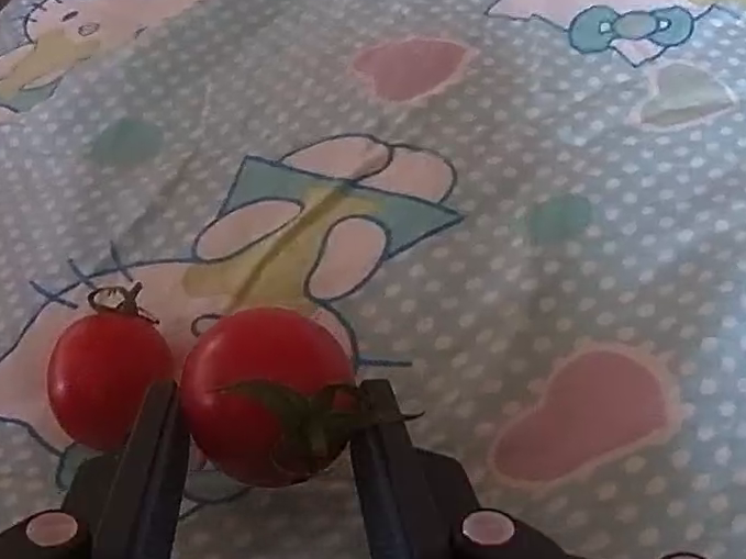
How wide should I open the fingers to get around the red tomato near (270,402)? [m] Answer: about 0.028 m
